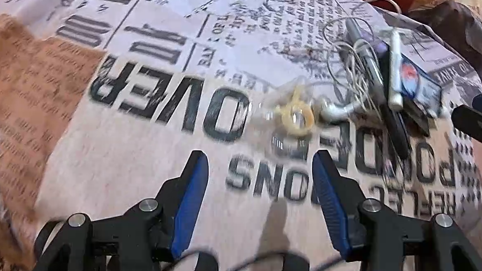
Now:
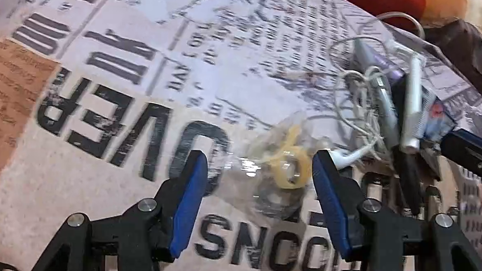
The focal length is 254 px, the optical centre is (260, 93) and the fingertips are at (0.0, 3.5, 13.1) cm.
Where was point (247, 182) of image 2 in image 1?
[264, 131]
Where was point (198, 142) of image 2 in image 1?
[225, 104]
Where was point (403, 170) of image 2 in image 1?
[392, 124]
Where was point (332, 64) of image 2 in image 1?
[328, 42]
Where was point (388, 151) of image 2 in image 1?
[378, 108]
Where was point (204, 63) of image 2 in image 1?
[226, 45]
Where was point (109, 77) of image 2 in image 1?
[150, 60]
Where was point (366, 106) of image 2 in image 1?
[356, 70]
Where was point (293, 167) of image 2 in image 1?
[300, 118]
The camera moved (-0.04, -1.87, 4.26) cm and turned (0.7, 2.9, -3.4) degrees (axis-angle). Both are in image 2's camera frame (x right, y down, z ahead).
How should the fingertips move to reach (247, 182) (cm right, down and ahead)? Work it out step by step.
In image 1: (264, 131)
Lens distortion: too large to triangulate
Depth by eye ≈ 12.5 cm
Right of the camera ≈ -0.7 cm
Down from the camera ≈ 4.6 cm
Offset = (right, down, depth) - fingertips = (-0.7, 4.6, 12.5) - (0.0, 3.5, 13.1) = (-0.7, 1.1, -0.6) cm
Between the fingers? yes
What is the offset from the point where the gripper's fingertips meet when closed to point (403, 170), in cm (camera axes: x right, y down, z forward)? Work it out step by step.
In image 1: (392, 124)
Lens distortion: too large to triangulate
Depth by eye ≈ 13.4 cm
Right of the camera ≈ 8.9 cm
Down from the camera ≈ 4.8 cm
Offset = (right, down, depth) - fingertips = (8.9, 4.8, 13.4) - (0.0, 3.5, 13.1) = (8.9, 1.3, 0.3) cm
Between the fingers? no
